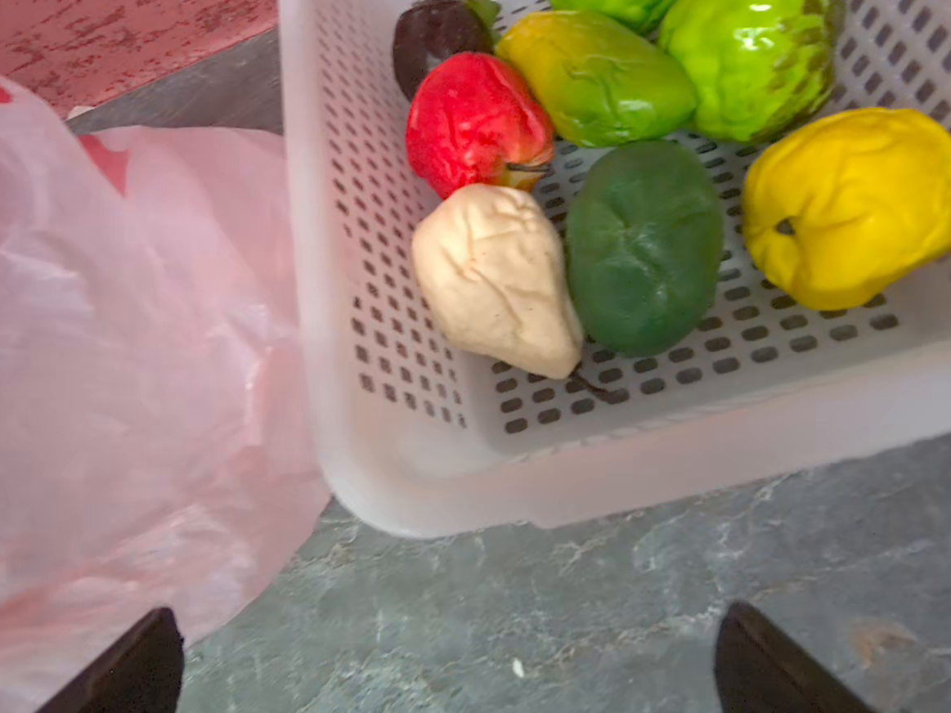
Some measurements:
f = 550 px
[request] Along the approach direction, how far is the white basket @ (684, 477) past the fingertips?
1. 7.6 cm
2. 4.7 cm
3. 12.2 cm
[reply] 2
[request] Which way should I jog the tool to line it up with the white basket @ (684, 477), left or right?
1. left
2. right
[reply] 2
